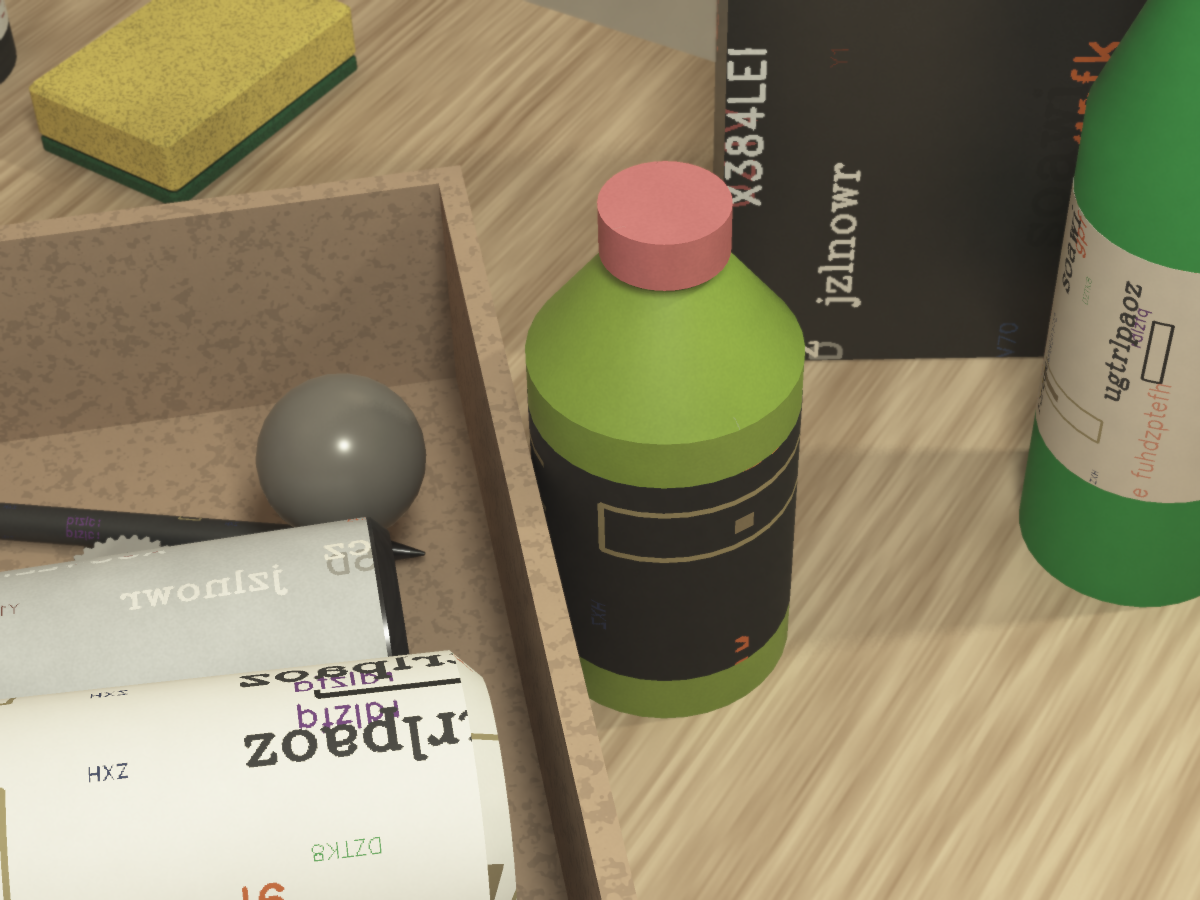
**Question:** How far back is the sponge at (191,88) relative to the bottle at (668,449), as seen by the camera (m)?
**Answer:** Around 0.225 metres, I think.

**Question:** How far back is the point at (706,79) relative to the ball at (340,452), as seen by the camera (m)?
**Answer:** Around 0.229 metres, I think.

**Question:** How far back is the point at (1102,598) relative to the point at (705,339), as seen by the camera (m)?
**Answer:** Around 0.095 metres, I think.

**Question:** What's the depth to the point at (338,540) (m)?
**Answer:** I'd estimate 0.508 metres.

**Question:** What is the Euclidean distance between the ball at (340,452) and the bottle at (668,449) (m)?
**Answer:** approx 0.088 metres

